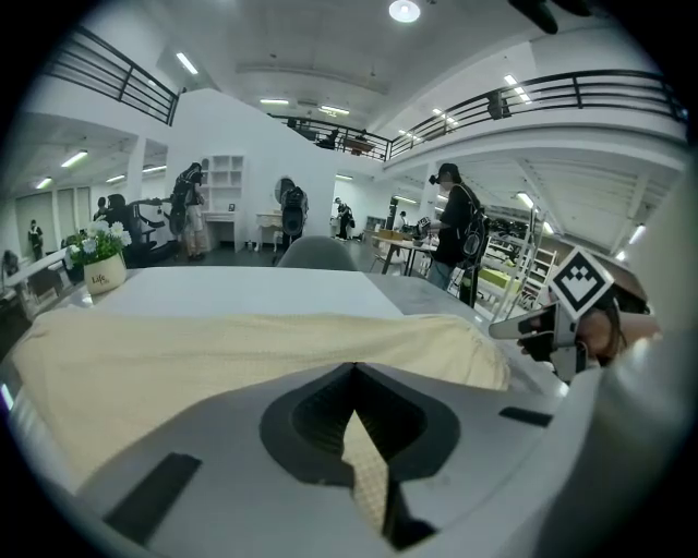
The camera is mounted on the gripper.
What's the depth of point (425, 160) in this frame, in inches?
115 inches
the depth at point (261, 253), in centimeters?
300 centimeters
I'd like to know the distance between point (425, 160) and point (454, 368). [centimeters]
413 centimeters
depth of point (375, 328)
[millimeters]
262 millimeters
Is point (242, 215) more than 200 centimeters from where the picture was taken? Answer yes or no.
yes
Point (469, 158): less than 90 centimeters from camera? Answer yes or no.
no
